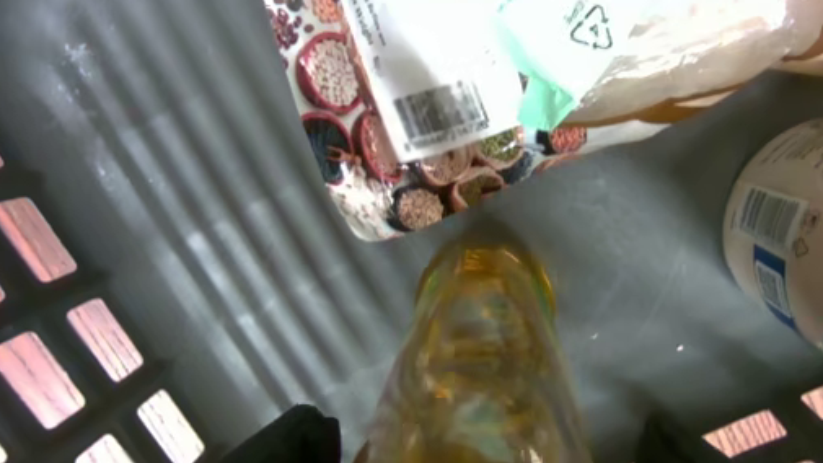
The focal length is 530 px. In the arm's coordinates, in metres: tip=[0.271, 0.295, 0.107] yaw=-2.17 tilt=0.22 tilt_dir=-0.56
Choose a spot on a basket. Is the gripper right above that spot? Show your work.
Basket: pixel (57, 282)
Spot straight below the gripper: (482, 288)
Error right in the picture ≈ -0.124 m
Error up in the picture ≈ 0.009 m
Picture right, in the arm's axes = (cos(yaw), sin(yaw)) = (cos(-2.17), sin(-2.17)) = (-0.564, -0.826)
Picture up, in the arm's axes = (-sin(yaw), cos(yaw)) = (0.826, -0.564)
Move = error right · picture right + error up · picture up = -0.124 · (-0.564, -0.826) + 0.009 · (0.826, -0.564) = (0.077, 0.097) m
Goal = tip + move = (0.271, 0.295) + (0.077, 0.097) = (0.348, 0.392) m
Length of the move = √(0.077² + 0.097²) = 0.124 m
Lined up (within 0.02 m)? 0.124 ≥ 0.02, so no
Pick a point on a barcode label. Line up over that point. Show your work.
Barcode label: pixel (434, 110)
Spot straight below the gripper: (482, 288)
Error right in the picture ≈ -0.012 m
Error up in the picture ≈ 0.057 m
Picture right, in the arm's axes = (cos(yaw), sin(yaw)) = (cos(-2.17), sin(-2.17)) = (-0.564, -0.826)
Picture up, in the arm's axes = (-sin(yaw), cos(yaw)) = (0.826, -0.564)
Move = error right · picture right + error up · picture up = -0.012 · (-0.564, -0.826) + 0.057 · (0.826, -0.564) = (0.054, -0.022) m
Goal = tip + move = (0.271, 0.295) + (0.054, -0.022) = (0.325, 0.273) m
Length of the move = √(0.054² + (-0.022)²) = 0.058 m
Lined up already (within 0.02 m)? 0.058 ≥ 0.02, so no
